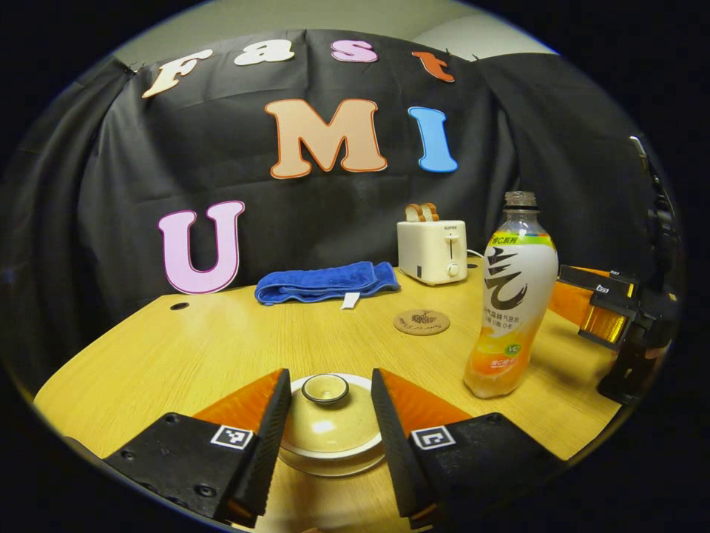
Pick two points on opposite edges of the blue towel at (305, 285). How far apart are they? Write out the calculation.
True size: about 38.1 cm
Opposite edges: (255, 291), (394, 275)
Apparent size = sqrt((394 - 255)^2 + (291 - 275)^2) = 140 px
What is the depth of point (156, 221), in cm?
69.0
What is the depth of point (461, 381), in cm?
20.9
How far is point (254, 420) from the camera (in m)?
0.082
